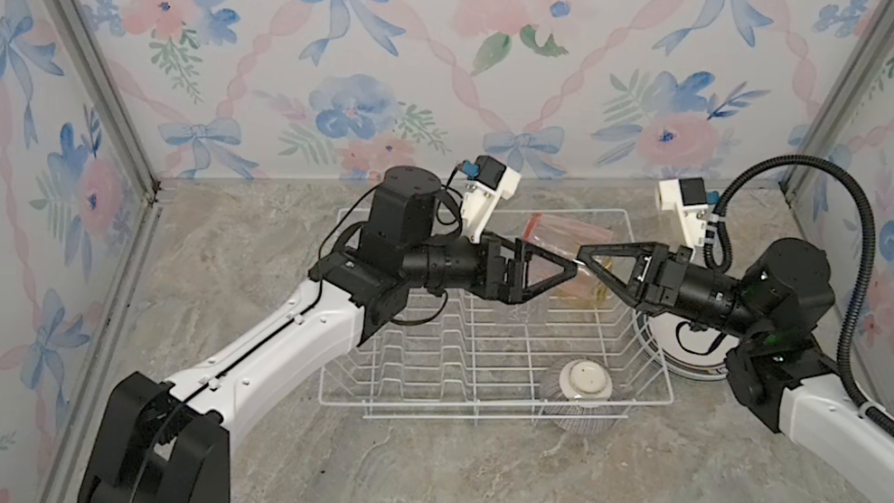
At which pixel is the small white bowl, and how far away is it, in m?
(581, 379), 0.902 m
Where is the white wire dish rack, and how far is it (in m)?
(580, 337), 1.027 m
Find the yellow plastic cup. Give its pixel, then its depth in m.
(594, 297), 0.709 m
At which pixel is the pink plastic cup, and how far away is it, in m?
(559, 233), 1.166 m
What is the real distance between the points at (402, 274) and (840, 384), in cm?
39.5
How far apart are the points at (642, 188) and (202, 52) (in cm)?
78.9
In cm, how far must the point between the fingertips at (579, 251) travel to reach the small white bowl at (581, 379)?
25.4
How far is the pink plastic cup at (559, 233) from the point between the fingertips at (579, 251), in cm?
45.4
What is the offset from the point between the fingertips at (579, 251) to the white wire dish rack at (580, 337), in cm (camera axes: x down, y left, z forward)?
13.0, -6.9, 31.0
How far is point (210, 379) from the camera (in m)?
0.496
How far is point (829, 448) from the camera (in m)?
0.561
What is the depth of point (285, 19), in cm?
101.4
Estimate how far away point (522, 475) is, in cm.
89.6
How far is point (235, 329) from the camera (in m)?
1.039
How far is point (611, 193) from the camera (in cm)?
121.7
